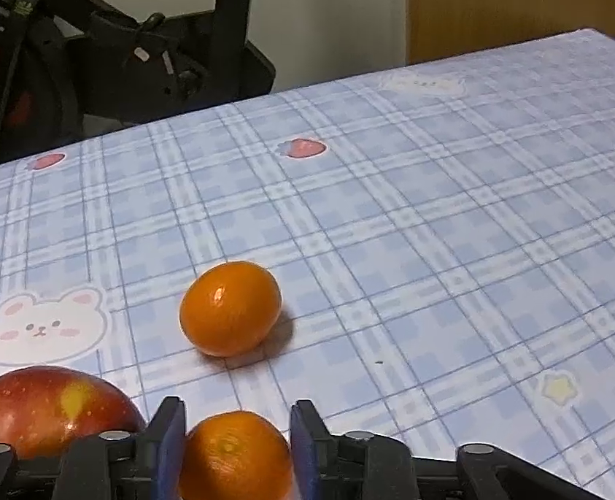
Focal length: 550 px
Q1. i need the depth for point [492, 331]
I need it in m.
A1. About 0.217 metres

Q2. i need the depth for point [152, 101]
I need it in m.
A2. About 1.001 metres

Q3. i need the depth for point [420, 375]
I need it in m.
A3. About 0.202 metres

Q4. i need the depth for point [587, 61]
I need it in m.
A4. About 0.448 metres

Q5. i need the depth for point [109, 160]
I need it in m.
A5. About 0.337 metres

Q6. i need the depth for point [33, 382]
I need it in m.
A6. About 0.136 metres

